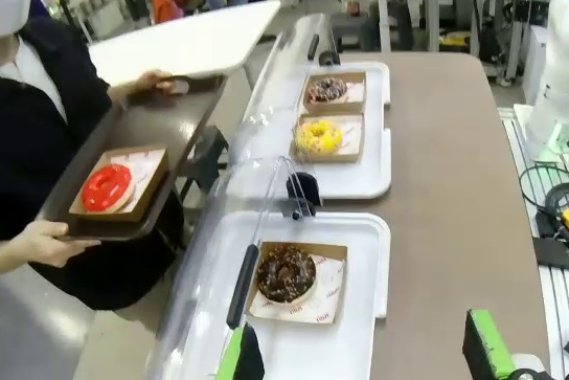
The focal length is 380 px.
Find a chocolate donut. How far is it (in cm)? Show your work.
Location: (286, 271)
Edge pixels: (273, 301), (298, 249)
Span in the image = sqrt((298 - 273)^2 + (301 - 249)^2) = 58 px
Real span: about 8.9 cm
Distance = focal length * real span / span in the image = 380 * 8.9 / 58 = 58.3 cm
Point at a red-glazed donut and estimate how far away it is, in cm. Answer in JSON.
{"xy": [107, 197], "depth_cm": 45.8}
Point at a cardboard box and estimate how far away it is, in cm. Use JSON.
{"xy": [144, 182], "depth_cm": 46.8}
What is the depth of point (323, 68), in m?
0.920
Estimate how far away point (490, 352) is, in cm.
10.8
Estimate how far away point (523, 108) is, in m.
0.978
